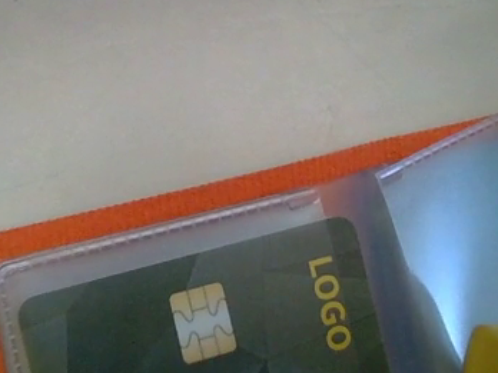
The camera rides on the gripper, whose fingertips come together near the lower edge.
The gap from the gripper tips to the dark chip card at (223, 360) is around 0.2 centimetres.
